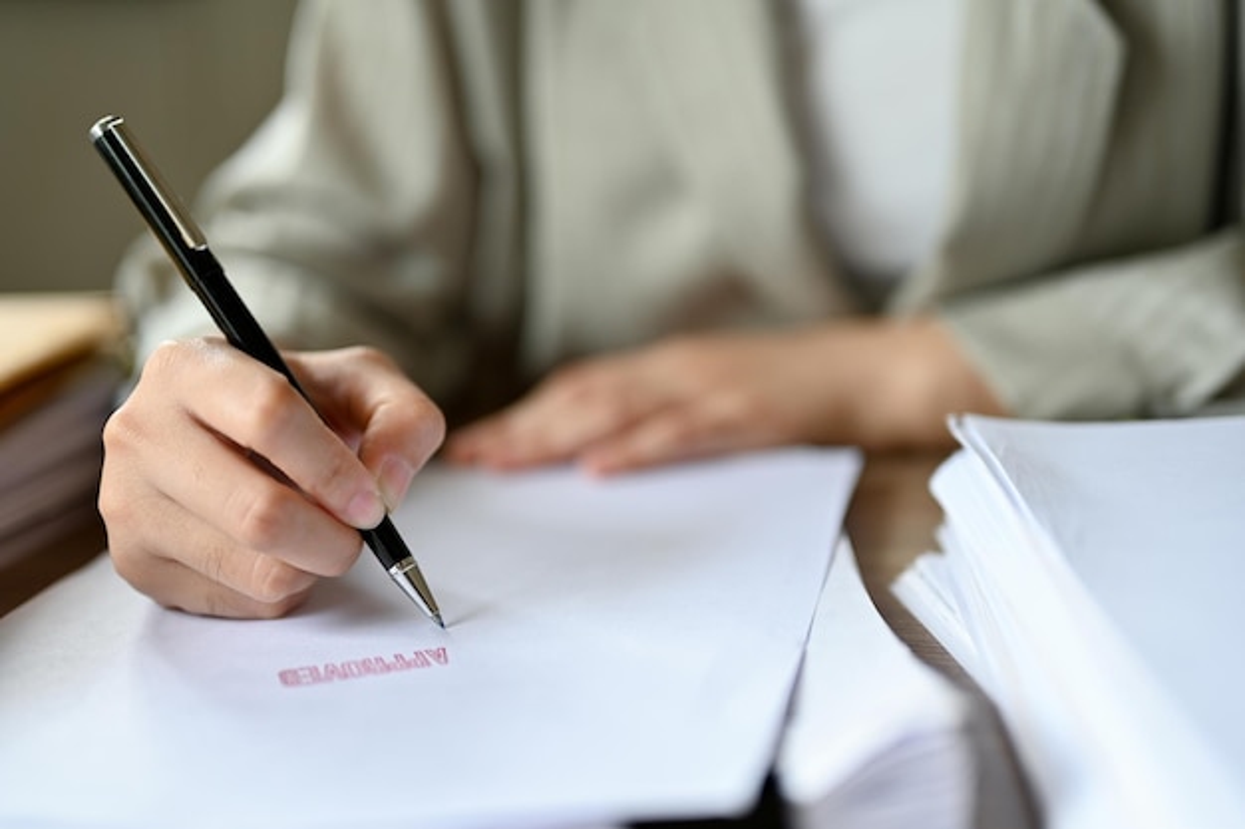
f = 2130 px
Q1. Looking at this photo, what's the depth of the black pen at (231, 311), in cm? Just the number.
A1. 45.8

